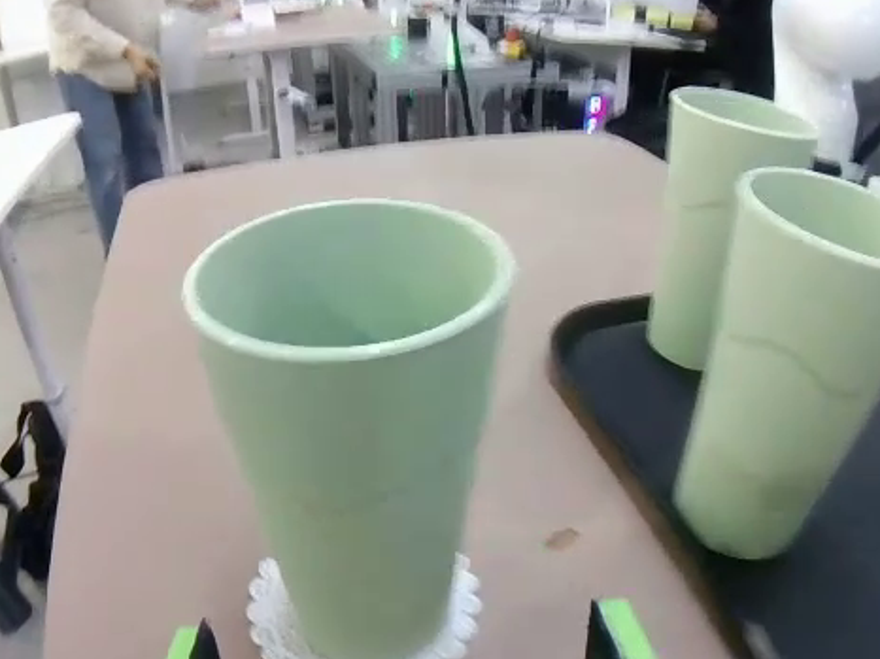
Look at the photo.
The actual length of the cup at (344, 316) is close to 135 mm.
